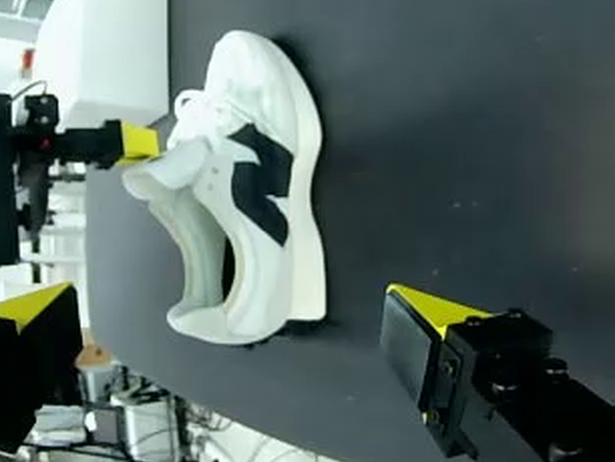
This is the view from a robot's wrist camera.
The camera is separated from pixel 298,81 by 36.0 cm.
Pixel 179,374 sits 54.7 cm from the camera.
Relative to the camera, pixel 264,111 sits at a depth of 35.0 cm.
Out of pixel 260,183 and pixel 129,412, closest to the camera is pixel 260,183.
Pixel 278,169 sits 35.0 cm from the camera.
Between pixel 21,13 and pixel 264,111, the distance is 521.1 cm.
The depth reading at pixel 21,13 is 364.9 cm.
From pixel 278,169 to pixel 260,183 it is 2.4 cm.
